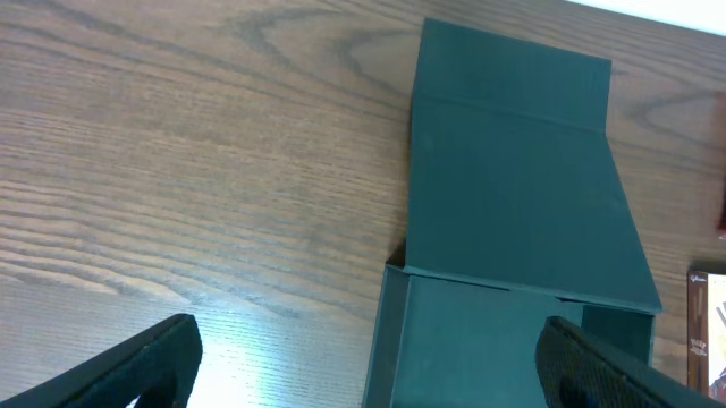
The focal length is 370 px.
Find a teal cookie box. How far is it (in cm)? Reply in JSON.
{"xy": [525, 255], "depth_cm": 27.4}
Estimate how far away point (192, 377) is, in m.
0.093
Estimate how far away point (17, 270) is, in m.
0.302
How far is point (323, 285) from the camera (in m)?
0.330
